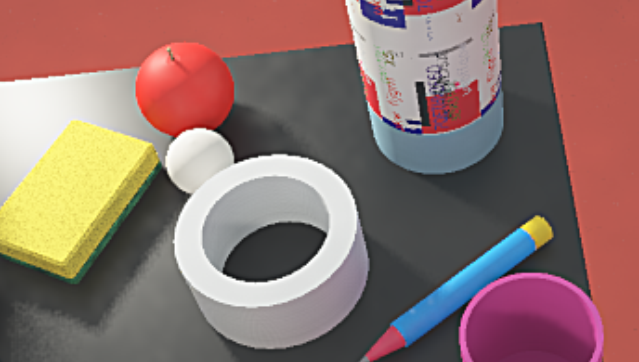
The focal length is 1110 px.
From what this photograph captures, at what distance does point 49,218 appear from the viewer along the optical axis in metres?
0.718

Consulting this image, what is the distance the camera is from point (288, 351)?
0.656m

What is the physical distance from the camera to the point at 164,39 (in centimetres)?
190.6

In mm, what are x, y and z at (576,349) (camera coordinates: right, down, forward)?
(141, 93, 596)

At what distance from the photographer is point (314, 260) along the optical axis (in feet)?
2.079

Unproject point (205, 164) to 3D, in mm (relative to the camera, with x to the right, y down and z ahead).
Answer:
(-71, -10, 708)

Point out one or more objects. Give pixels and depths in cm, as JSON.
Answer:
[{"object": "mug", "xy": [535, 355], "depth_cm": 62.1}, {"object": "marker", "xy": [461, 288], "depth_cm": 64.3}]

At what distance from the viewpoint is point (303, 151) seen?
0.748 meters

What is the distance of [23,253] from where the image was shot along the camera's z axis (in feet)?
2.327

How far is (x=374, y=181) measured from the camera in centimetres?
72.2

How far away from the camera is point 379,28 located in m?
0.624
